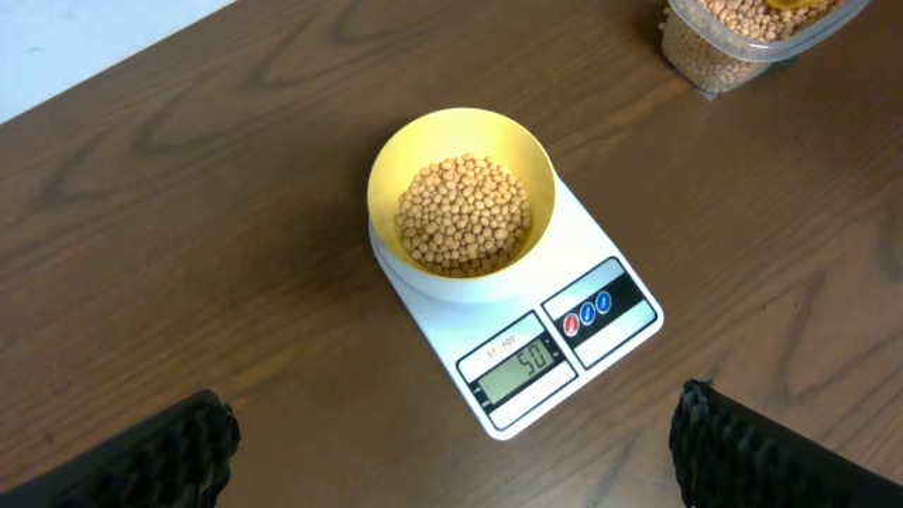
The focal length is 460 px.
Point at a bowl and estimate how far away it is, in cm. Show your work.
Location: (449, 133)
Edge pixels: (434, 295), (484, 111)
Span in pixels = sqrt((484 - 434)^2 + (295 - 111)^2) = 191 px
Physical span: about 12.8 cm
Depth = focal length * physical span / span in pixels = 460 * 12.8 / 191 = 30.8 cm
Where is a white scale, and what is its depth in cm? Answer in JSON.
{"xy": [525, 346], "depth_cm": 32.0}
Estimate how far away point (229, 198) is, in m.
0.386
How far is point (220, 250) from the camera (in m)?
0.370
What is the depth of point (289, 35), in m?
0.443
